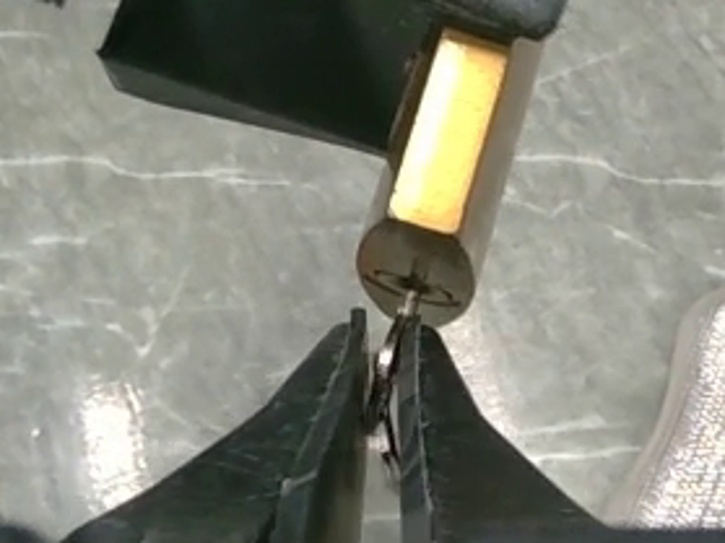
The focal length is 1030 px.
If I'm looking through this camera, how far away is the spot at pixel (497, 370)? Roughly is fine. Approximately 17 inches.
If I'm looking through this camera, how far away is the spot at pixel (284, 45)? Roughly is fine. Approximately 7 inches.
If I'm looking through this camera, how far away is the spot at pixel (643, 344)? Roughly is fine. Approximately 17 inches.
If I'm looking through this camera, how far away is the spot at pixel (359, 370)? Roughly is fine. Approximately 5 inches.
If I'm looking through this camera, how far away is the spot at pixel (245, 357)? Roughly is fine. Approximately 18 inches.
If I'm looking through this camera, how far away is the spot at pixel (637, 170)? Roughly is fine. Approximately 19 inches.
